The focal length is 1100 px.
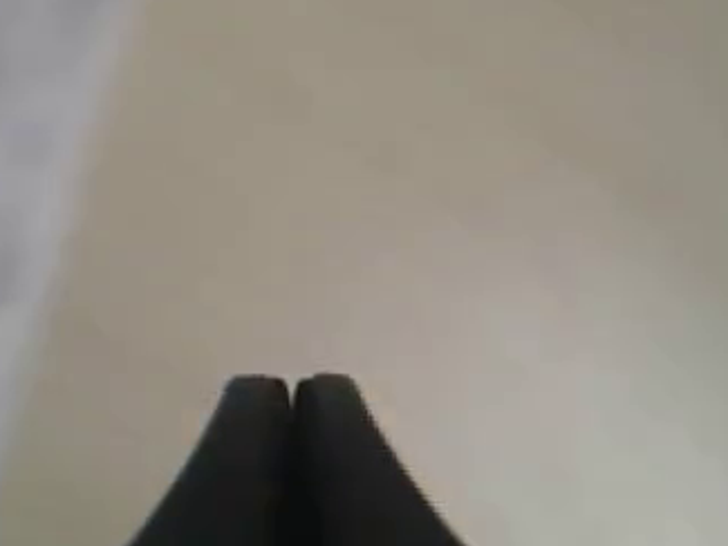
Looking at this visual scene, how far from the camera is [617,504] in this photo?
11.22 inches

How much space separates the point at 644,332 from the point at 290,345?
0.324ft

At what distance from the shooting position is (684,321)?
0.946ft

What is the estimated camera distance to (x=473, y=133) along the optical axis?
0.804ft

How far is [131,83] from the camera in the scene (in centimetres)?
20.3

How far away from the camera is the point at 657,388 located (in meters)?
0.287

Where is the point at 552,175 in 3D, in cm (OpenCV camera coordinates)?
(4.3, -2.3, 25.8)

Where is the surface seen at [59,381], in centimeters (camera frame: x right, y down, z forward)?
(-5.6, 2.0, 20.5)

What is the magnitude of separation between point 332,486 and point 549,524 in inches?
7.47

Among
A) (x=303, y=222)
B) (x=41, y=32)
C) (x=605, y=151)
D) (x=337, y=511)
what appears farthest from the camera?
(x=605, y=151)

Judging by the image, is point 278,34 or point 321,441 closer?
point 321,441

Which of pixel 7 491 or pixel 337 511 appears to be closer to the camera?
pixel 337 511

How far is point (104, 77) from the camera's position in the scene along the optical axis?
0.199 meters

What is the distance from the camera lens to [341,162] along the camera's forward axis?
0.752ft

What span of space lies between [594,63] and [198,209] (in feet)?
0.344

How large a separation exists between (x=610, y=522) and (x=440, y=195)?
98 millimetres

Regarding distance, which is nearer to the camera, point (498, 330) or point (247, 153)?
point (247, 153)

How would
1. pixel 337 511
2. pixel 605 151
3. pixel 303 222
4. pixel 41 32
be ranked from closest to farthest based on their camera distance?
pixel 337 511 → pixel 41 32 → pixel 303 222 → pixel 605 151

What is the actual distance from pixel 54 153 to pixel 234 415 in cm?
10.6

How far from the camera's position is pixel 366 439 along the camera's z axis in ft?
0.337

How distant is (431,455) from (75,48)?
4.71 inches

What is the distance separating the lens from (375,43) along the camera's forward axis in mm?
229

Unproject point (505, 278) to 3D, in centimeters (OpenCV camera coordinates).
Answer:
(3.2, 0.1, 25.6)
